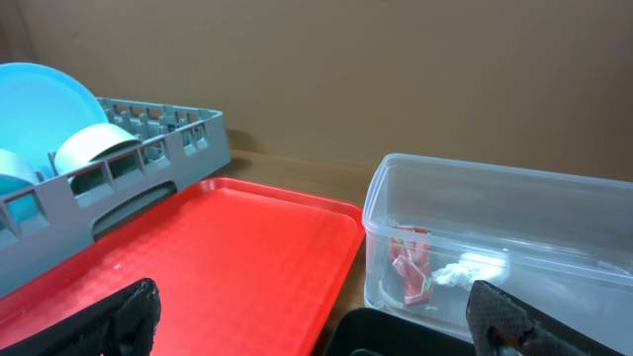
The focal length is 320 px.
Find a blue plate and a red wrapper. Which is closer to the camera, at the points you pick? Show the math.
Blue plate: at (49, 107), depth: about 49.7 cm
Red wrapper: at (409, 255), depth: about 27.4 cm
Comparison: 27.4 < 49.7
Closer to the camera: red wrapper
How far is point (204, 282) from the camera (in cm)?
35.0
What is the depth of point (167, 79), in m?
0.715
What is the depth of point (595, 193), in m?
0.354
